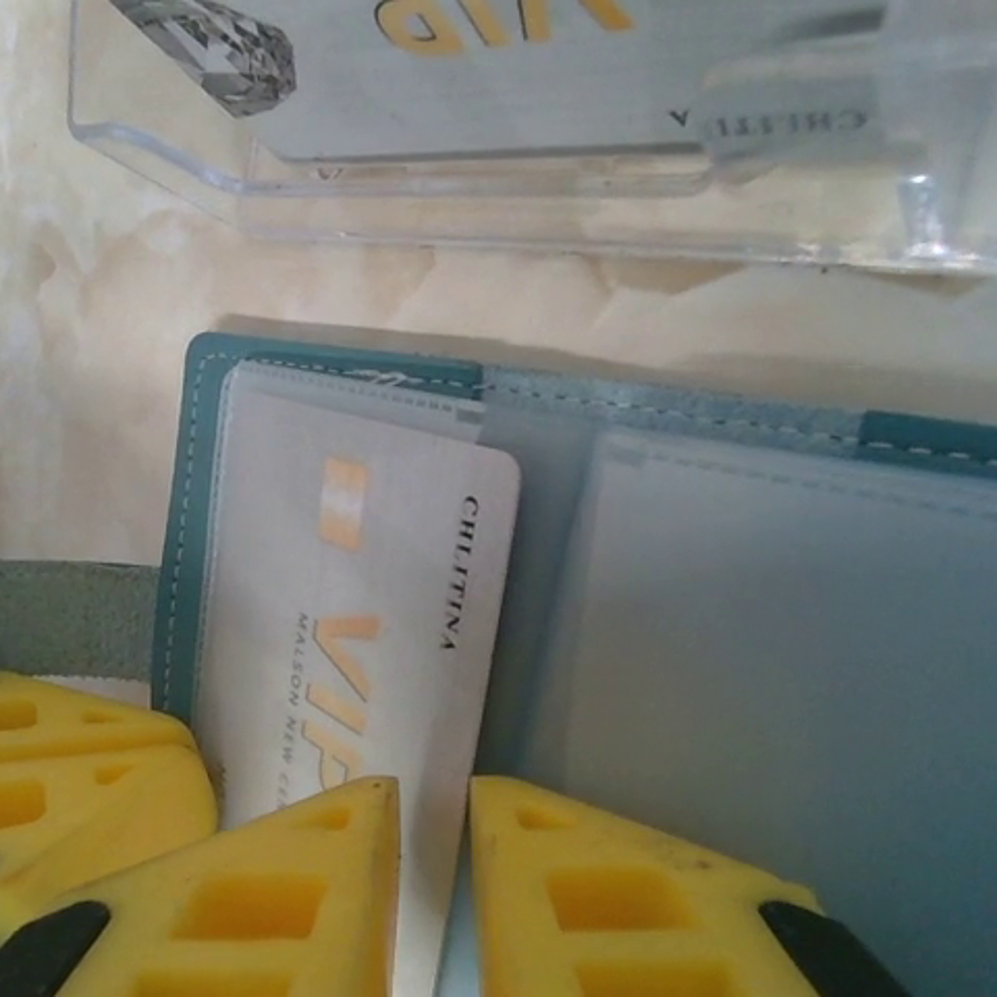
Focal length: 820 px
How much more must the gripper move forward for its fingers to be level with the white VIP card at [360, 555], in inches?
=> 0.9 in
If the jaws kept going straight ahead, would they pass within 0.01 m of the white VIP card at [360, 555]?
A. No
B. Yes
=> A.
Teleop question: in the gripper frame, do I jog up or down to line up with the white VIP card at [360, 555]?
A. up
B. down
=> A.
